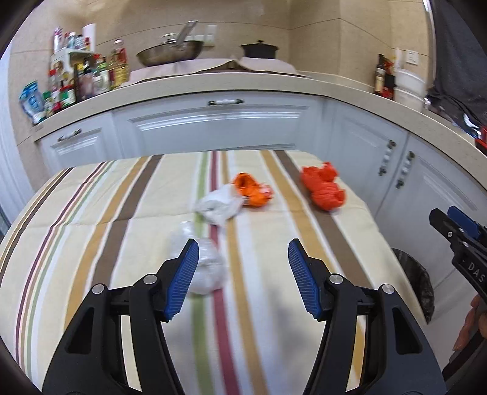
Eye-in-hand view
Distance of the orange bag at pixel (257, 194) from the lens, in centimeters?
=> 25 centimeters
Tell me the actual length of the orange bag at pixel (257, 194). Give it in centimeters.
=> 5 centimeters
